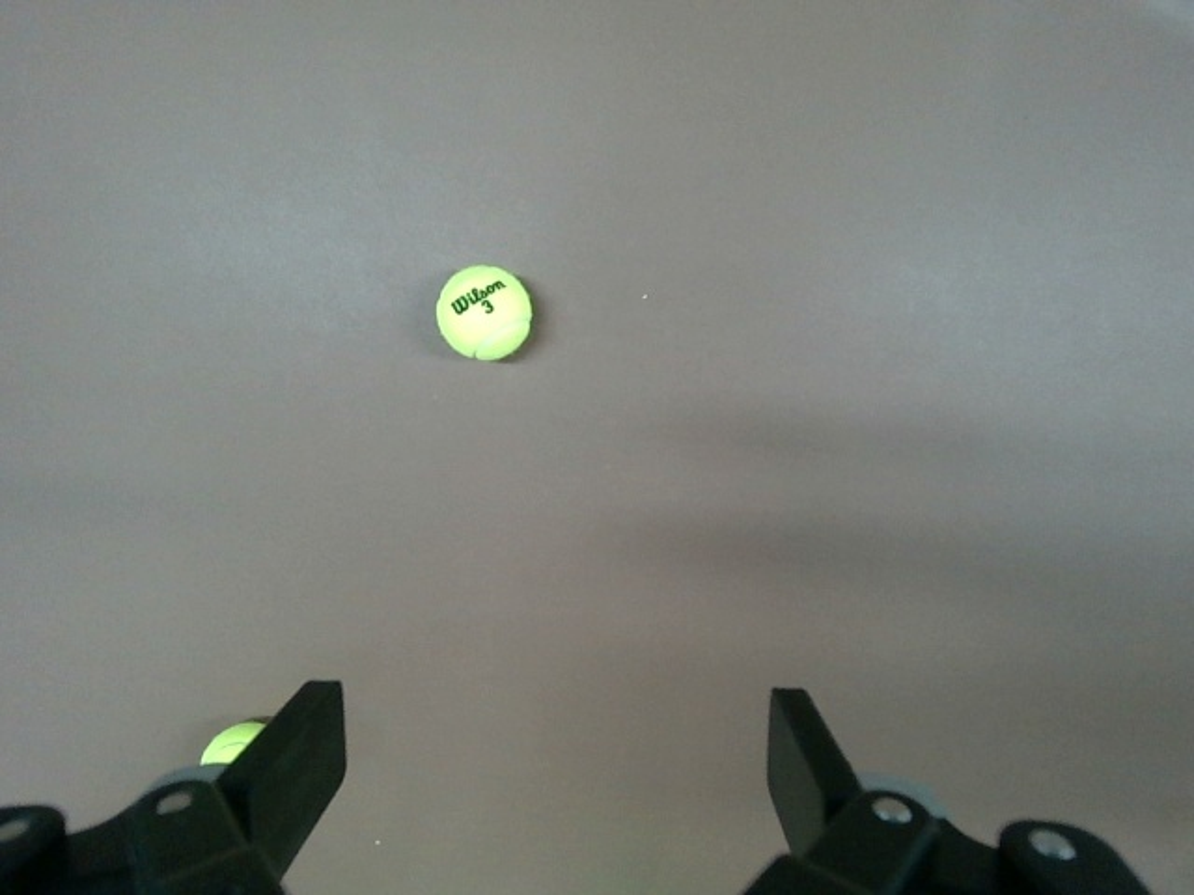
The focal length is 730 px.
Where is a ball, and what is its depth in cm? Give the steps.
Position in the image: (482, 312)
Edges: (437, 313), (530, 313)
Apparent span = 530 - 437 = 93 px
Actual span ≈ 6.6 cm
Distance from the camera = focal length · actual span / apparent span = 730 · 6.6 / 93 = 51.8 cm
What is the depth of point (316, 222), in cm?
55.3
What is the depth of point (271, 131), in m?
0.541
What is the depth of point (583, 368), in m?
0.577
